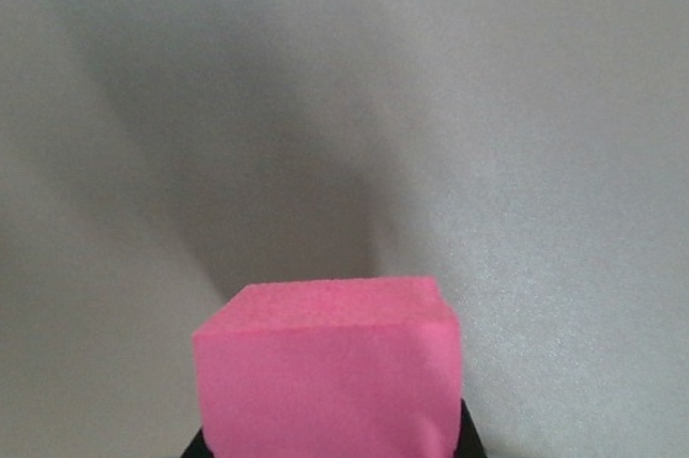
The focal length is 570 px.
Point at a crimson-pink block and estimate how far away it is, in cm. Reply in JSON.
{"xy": [329, 379], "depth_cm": 12.0}
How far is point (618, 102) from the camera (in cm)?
23.2
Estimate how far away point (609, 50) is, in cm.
23.0
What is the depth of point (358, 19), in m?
0.230
